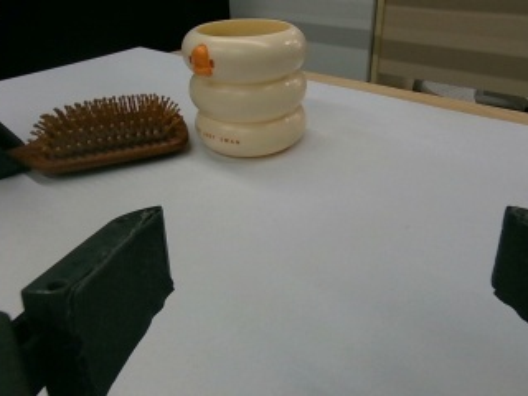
estimated depth of the cup: 26.5 cm
the brush size along longest axis: 14.7 cm
range to the brush: 30.8 cm
